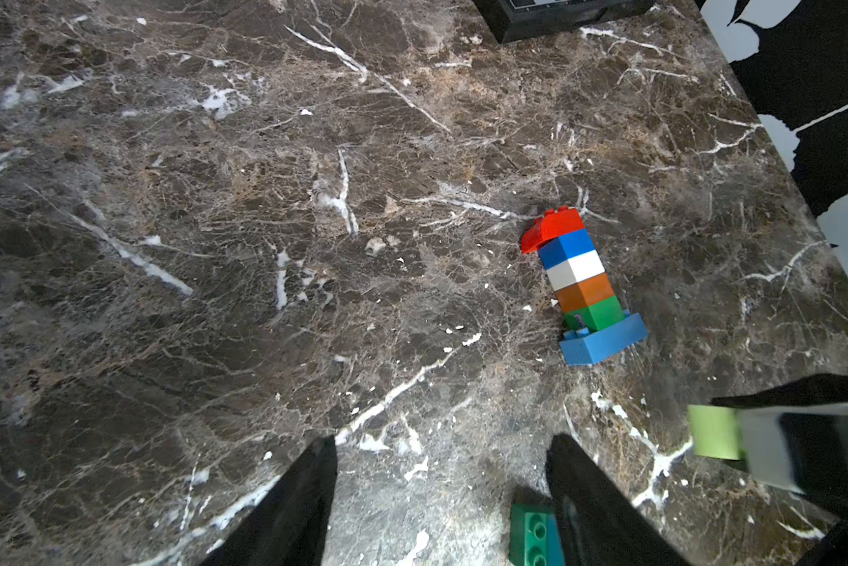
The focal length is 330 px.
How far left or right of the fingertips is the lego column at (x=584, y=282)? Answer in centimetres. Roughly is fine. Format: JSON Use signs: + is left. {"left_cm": -12}
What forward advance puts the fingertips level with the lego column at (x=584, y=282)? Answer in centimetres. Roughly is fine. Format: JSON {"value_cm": 17}
